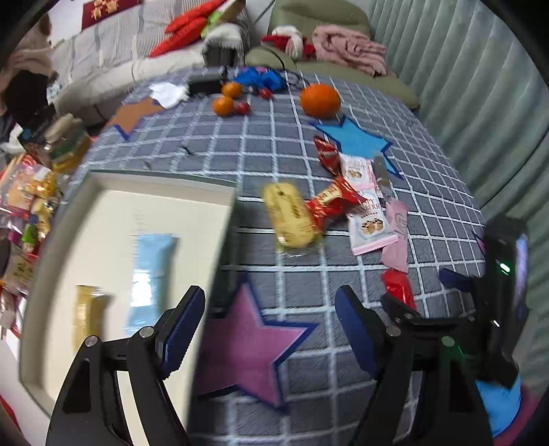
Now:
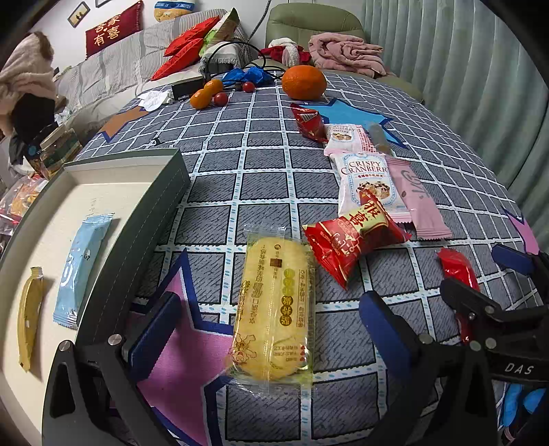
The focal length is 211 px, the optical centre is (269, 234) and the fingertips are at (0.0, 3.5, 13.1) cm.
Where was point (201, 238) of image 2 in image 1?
[256, 260]
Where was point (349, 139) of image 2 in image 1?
[360, 177]
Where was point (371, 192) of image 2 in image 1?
[370, 227]
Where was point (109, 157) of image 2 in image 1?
[153, 174]
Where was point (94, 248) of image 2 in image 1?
[163, 268]
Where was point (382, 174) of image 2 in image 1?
[379, 211]
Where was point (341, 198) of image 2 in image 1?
[351, 232]
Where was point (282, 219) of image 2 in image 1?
[313, 246]
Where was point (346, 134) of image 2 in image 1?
[358, 171]
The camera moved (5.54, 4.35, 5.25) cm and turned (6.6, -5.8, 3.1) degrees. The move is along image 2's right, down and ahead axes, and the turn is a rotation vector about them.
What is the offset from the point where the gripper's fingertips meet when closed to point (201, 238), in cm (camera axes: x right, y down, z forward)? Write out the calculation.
In image 1: (256, 260)
Lens distortion: small
Without the rotation = (256, 260) rotated by (-6.6, 5.8, -3.1) degrees = (279, 285)
Disparity in x = 279 - 201 = 78 px
Pixels from centre = 279 - 269 = 10 px
Depth = (focal length * move right - pixels from centre * move ahead) / disparity = (211 * 5.54 - 10 * 5.25) / 78 = (1168.94 - 52.5) / 78 = 1116.44 / 78 = 14.3 cm
Right of the camera ~ -4.8 cm
Down from the camera ~ 0.3 cm
From the fingertips = (right, down, depth) - fingertips = (-4.8, 0.3, 14.3) - (0.0, 3.5, 13.1) = (-4.8, -3.2, 1.2) cm
Would closing now pinch that exact spot? no
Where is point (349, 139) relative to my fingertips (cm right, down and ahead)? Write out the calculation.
In image 1: (360, 177)
Lens distortion: too large to triangulate
Estimated depth ~ 18.3 cm
Right of the camera ~ 7.9 cm
Down from the camera ~ -9.4 cm
From the fingertips = (right, down, depth) - fingertips = (7.9, -9.4, 18.3) - (0.0, 3.5, 13.1) = (7.9, -12.9, 5.2) cm
Would closing now pinch that exact spot? no
